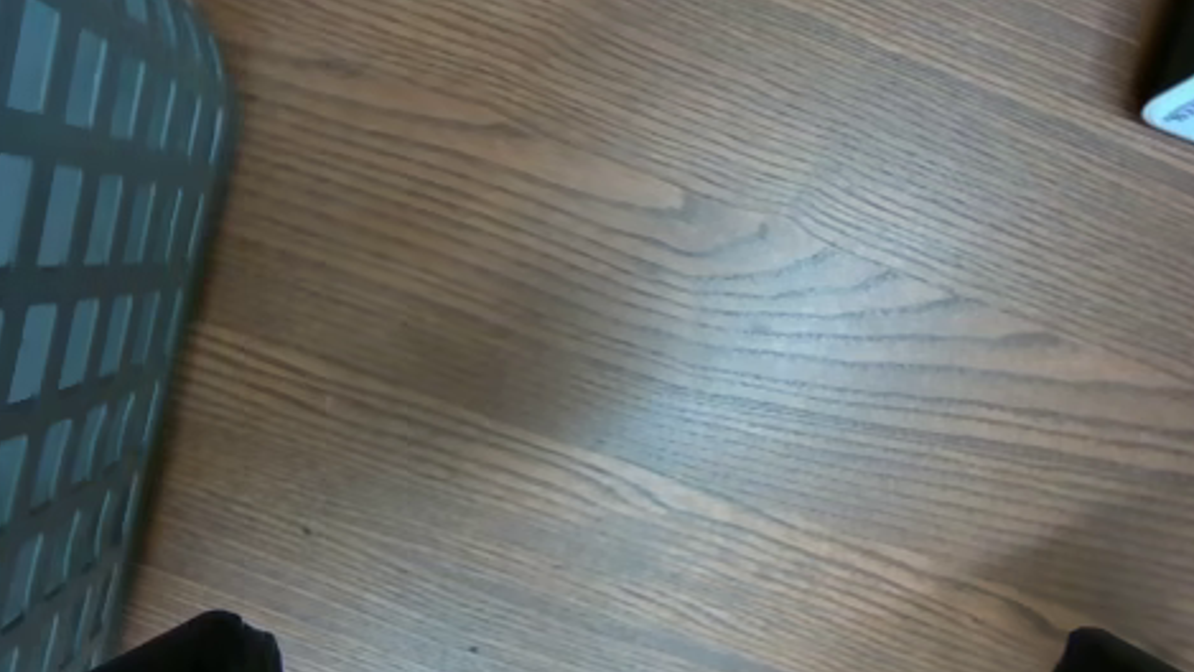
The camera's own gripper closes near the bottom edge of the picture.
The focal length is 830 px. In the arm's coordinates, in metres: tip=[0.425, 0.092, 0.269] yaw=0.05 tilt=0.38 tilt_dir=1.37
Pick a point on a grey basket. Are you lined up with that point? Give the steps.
Grey basket: at (36, 103)
Spot straight below the gripper: (591, 391)
Error right in the image ≈ -0.131 m
Error up in the image ≈ 0.085 m
Image right, in the arm's axes = (cos(yaw), sin(yaw)) = (cos(0.05), sin(0.05)) = (0.999, 0.050)
Image up, in the arm's axes = (-sin(yaw), cos(yaw)) = (-0.050, 0.999)
Move = error right × image right + error up × image up = -0.131 × (0.999, 0.050) + 0.085 × (-0.050, 0.999) = (-0.135, 0.078) m
New position = tip + move = (0.425, 0.092) + (-0.135, 0.078) = (0.290, 0.170) m
Length of the move = √((-0.135)² + 0.078²) = 0.156 m
Lined up (within 0.02 m)? 0.156 ≥ 0.02, so no
